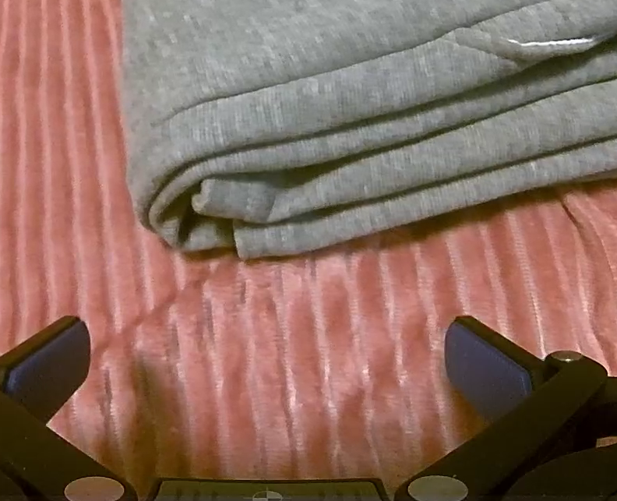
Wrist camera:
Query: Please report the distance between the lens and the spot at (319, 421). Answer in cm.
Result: 17.9
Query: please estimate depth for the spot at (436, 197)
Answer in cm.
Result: 18.6
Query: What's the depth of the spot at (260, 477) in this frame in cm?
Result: 17.4
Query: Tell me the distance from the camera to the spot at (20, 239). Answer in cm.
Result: 21.3
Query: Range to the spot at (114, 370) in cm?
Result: 19.0
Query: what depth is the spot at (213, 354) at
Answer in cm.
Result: 19.1
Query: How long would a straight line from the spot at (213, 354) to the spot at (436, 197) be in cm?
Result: 8.9
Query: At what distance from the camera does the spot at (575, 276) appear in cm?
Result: 18.7
